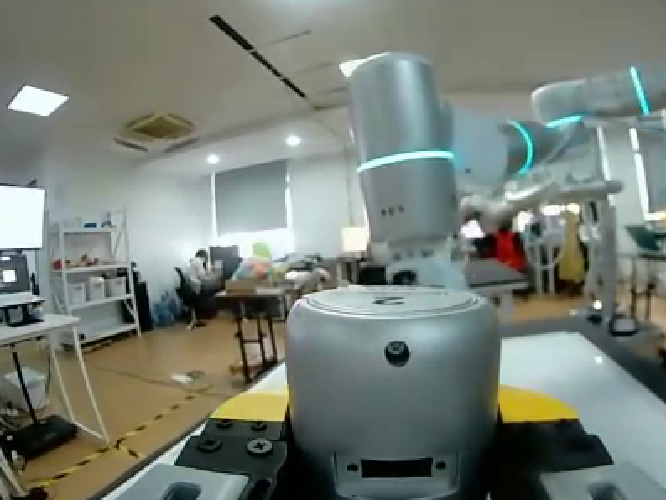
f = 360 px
(1) what depth is the point @ column 393, row 458 at
Answer in m.
Solution: Roughly 0.07 meters.
(2) From the camera, how far is the spot at pixel column 547, row 354? Answer in m.
Solution: 0.52 meters from the camera.
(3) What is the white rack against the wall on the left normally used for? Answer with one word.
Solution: Storage
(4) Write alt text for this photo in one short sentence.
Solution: A silver robot arm with glowing teal rings in a workshop, seen from a camera mounted on a robot.
(5) closer to camera: the spot at pixel column 307, row 76 or the spot at pixel column 517, row 111?
Solution: The spot at pixel column 307, row 76.
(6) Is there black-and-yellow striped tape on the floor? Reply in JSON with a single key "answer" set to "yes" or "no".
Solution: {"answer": "yes"}
(7) How far does the spot at pixel column 589, row 62 lie from the point of view of this shot? Answer in m.
Solution: The camera is 2.52 meters from the spot at pixel column 589, row 62.
